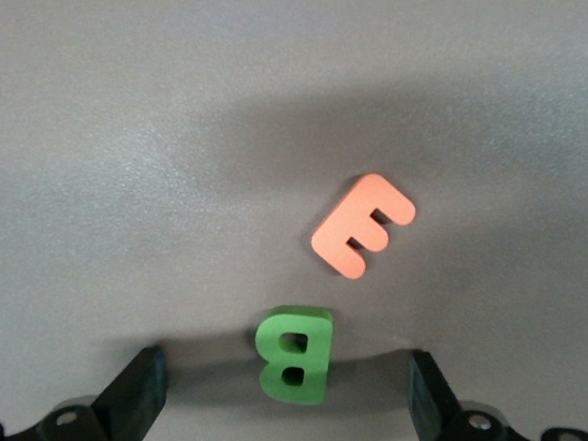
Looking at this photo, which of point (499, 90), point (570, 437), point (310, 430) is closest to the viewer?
point (570, 437)

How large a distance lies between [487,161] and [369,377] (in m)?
0.086

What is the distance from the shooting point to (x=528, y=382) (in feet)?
0.479

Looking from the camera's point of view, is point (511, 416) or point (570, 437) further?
point (511, 416)

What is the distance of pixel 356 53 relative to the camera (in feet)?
0.441

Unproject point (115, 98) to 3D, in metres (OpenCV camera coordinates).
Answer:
(-0.060, -0.041, 0.141)

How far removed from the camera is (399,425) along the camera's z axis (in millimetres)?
151

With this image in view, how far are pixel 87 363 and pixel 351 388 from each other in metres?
0.096

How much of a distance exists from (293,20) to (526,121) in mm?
84

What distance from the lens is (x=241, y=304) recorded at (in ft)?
0.487

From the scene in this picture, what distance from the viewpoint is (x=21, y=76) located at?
0.141 metres

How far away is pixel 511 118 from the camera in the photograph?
134mm

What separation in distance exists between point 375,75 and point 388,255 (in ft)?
0.200

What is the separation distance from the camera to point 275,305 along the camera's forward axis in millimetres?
148

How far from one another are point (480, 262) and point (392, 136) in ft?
0.175

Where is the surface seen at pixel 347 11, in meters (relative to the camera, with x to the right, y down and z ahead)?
(0.017, -0.068, 0.133)

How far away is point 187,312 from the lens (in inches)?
5.90

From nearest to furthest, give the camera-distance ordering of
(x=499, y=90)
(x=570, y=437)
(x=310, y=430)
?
(x=570, y=437) → (x=499, y=90) → (x=310, y=430)

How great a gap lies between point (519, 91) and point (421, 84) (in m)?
0.033

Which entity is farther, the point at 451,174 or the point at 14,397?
the point at 14,397

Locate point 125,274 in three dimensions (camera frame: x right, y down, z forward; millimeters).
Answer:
(-59, 19, 149)

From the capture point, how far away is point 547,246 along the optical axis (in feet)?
0.456
